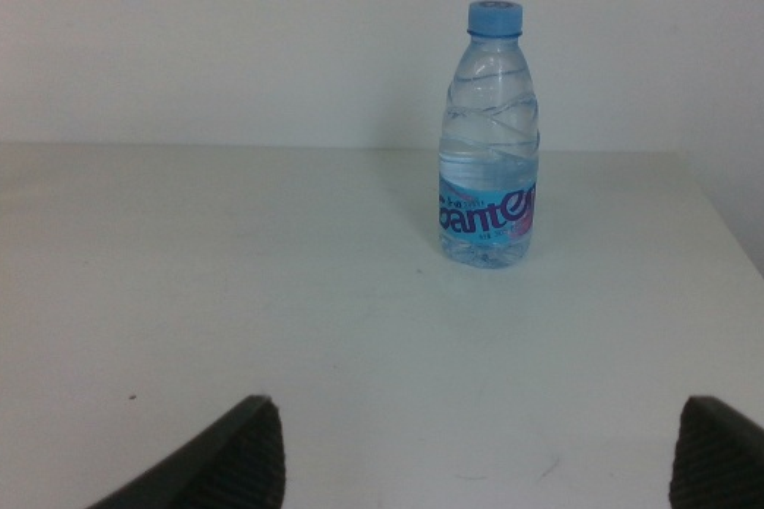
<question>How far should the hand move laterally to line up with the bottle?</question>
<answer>Right by 1.7 centimeters</answer>
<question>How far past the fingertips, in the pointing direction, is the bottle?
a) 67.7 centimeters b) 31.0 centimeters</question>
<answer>b) 31.0 centimeters</answer>
